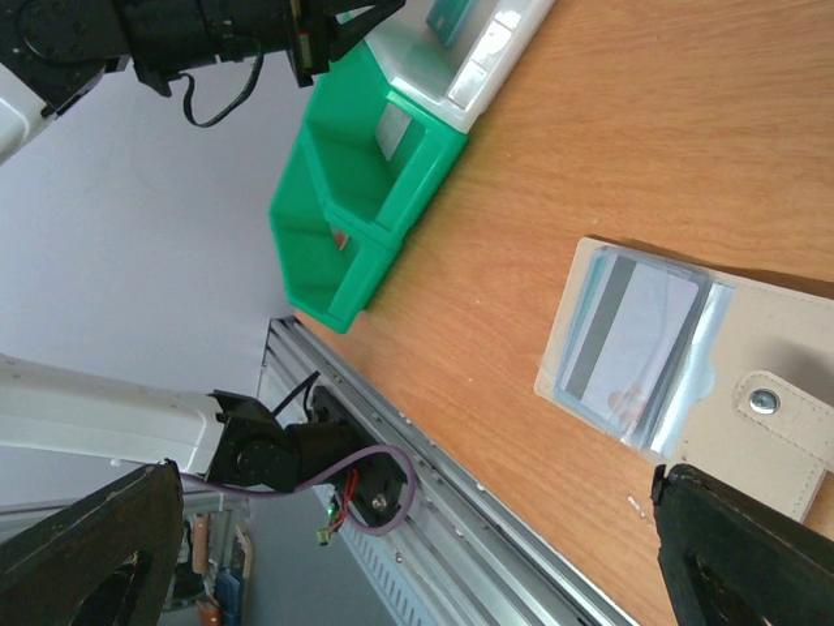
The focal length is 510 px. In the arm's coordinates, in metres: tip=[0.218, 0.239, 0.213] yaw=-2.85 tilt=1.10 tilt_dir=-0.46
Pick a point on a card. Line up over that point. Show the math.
Card: at (632, 342)
Spot straight below the gripper: (795, 452)
Error right in the image ~ -0.074 m
Error up in the image ~ 0.052 m
Image right, in the arm's axes = (cos(yaw), sin(yaw)) = (cos(-2.85), sin(-2.85)) = (-0.958, -0.287)
Image up, in the arm's axes = (-sin(yaw), cos(yaw)) = (0.287, -0.958)
Move = error right * image right + error up * image up = -0.074 * (-0.958, -0.287) + 0.052 * (0.287, -0.958) = (0.086, -0.029) m
New position = tip + move = (0.218, 0.239) + (0.086, -0.029) = (0.304, 0.210) m
Length of the move = sqrt(0.086**2 + (-0.029)**2) = 0.091 m
Lined up before the move (within 0.02 m)? 0.091 >= 0.02, so no
